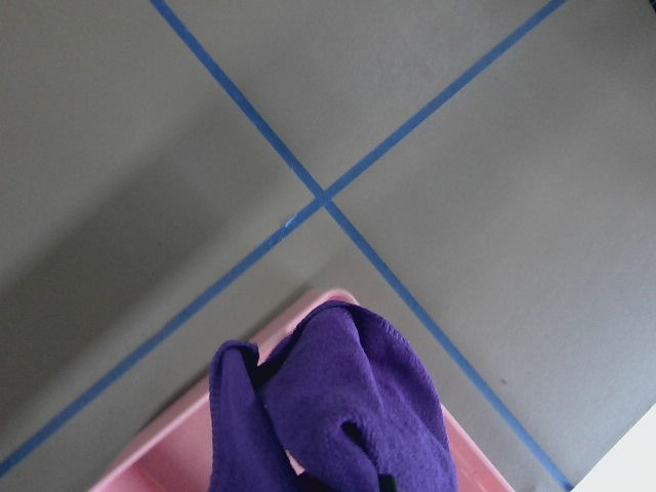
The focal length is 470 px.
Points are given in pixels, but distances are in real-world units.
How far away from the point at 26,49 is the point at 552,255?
0.517 m

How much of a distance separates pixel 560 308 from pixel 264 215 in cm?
31.2

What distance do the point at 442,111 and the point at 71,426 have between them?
17.27 inches

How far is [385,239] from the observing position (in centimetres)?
45.0

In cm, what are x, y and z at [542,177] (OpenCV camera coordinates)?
(21.4, -6.7, 47.6)

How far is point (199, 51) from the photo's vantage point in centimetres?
41.6

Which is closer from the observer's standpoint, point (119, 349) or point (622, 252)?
point (119, 349)

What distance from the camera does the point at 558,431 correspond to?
48.6 cm

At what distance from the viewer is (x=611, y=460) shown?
49.7 cm

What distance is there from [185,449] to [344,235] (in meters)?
0.238

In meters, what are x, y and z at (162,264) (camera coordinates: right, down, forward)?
(-0.146, 0.018, 0.416)

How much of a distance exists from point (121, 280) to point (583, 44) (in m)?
0.502

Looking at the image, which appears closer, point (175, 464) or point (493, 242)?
point (175, 464)

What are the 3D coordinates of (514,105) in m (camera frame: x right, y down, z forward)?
(0.182, -0.138, 0.468)

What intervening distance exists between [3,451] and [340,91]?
1.402ft

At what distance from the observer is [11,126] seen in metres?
0.392

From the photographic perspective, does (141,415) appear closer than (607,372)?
Yes

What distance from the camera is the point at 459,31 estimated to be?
1.497 feet

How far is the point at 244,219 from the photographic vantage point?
16.80 inches

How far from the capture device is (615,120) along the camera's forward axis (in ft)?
1.602

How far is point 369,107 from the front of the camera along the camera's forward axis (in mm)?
443
